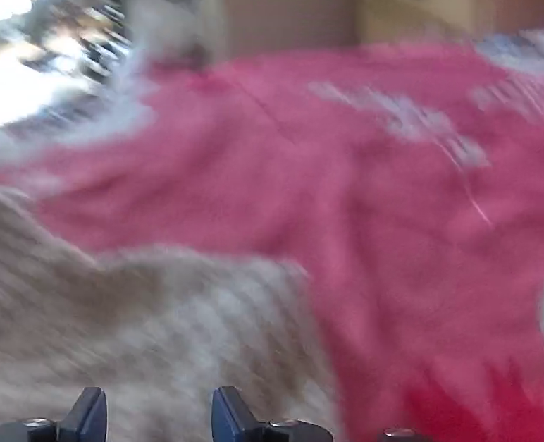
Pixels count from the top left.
Locate the bed and estimate the distance from the camera (millimetres). Answer: 409,228, 348 millimeters
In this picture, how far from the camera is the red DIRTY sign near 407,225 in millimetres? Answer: This image doesn't seem to have a red DIRTY sign in it.
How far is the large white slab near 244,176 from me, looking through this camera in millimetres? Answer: I don't see a large white slab.
